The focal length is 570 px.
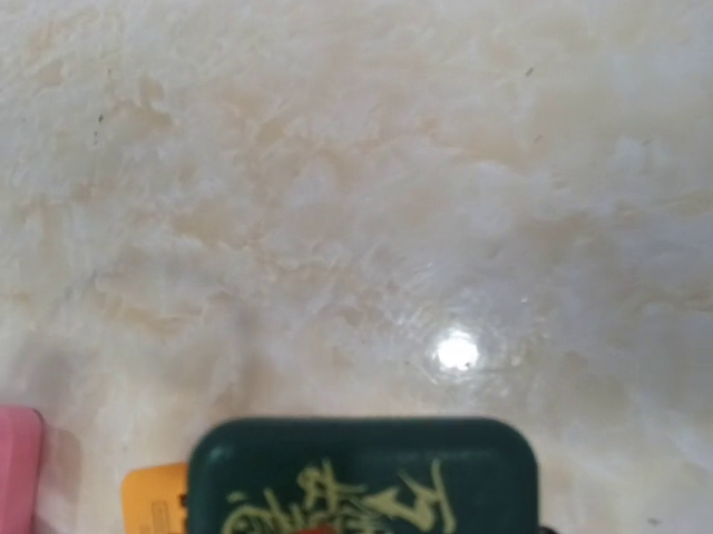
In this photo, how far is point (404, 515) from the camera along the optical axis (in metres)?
0.081

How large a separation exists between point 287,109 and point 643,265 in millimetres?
181

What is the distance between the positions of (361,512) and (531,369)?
140mm

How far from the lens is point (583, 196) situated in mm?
217

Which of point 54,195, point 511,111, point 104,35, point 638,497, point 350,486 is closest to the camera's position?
point 350,486

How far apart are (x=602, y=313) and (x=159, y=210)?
0.717ft

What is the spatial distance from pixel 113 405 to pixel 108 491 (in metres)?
0.042

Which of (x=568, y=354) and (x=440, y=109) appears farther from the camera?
(x=440, y=109)

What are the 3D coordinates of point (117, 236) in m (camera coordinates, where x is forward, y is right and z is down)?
(0.295, -0.127, -0.017)

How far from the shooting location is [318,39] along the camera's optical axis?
0.287m

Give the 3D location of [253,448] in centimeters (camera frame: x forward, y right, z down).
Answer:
(8.4, -1.5, 2.8)

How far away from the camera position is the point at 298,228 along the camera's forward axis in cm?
25.7

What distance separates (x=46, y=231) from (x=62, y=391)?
0.330 ft

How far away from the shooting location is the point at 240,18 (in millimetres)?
313

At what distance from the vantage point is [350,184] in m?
0.255

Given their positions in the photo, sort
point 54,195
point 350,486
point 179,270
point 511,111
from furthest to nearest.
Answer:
point 54,195
point 179,270
point 511,111
point 350,486

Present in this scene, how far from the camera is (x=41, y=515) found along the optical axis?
0.263 m

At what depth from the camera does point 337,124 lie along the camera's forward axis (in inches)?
10.51

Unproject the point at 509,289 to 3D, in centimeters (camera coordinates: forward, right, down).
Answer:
(21.7, 6.2, 0.9)

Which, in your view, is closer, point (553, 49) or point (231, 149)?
point (553, 49)

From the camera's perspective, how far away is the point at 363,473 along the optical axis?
0.271 ft

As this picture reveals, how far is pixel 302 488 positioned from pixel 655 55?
23.6 centimetres

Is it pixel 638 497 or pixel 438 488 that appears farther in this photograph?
pixel 638 497
